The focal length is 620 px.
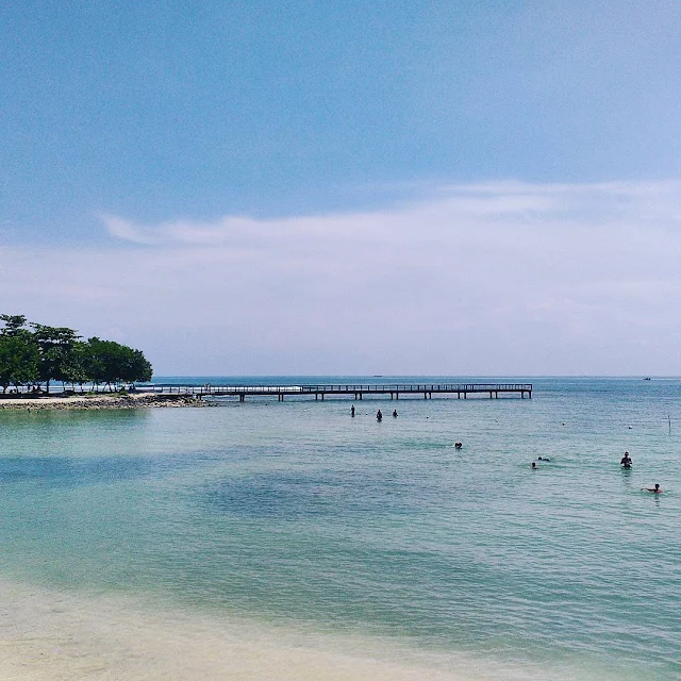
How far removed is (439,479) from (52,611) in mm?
22111

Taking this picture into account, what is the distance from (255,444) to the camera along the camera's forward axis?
49.7 metres

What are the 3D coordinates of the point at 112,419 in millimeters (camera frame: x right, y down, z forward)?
(-27361, 9503, 73812)

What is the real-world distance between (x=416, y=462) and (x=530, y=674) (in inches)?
1119

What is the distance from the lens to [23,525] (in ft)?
75.0

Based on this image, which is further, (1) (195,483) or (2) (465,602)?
(1) (195,483)

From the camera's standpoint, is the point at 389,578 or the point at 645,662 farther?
the point at 389,578

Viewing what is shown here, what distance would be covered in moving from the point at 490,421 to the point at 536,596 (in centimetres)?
6050

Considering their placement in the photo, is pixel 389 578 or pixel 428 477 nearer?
pixel 389 578

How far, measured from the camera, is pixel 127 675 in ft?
38.0

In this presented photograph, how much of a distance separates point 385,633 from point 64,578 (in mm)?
9310

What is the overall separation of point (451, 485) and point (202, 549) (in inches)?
598

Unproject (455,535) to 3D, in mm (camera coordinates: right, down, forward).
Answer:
(3987, 6744, 21266)

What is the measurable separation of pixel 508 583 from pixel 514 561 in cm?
200

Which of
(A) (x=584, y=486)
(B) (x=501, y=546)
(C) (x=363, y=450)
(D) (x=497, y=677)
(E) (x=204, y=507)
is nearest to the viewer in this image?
(D) (x=497, y=677)

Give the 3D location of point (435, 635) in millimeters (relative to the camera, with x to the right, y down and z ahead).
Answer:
(2063, 6395, 13336)

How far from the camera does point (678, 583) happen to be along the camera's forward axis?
54.0 feet

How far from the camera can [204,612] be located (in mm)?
14680

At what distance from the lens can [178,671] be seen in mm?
11734

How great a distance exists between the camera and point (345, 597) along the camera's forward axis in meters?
15.5

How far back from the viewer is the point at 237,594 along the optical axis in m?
15.8

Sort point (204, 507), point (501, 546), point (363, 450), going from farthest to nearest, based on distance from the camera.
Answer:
1. point (363, 450)
2. point (204, 507)
3. point (501, 546)

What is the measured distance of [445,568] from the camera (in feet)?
57.8
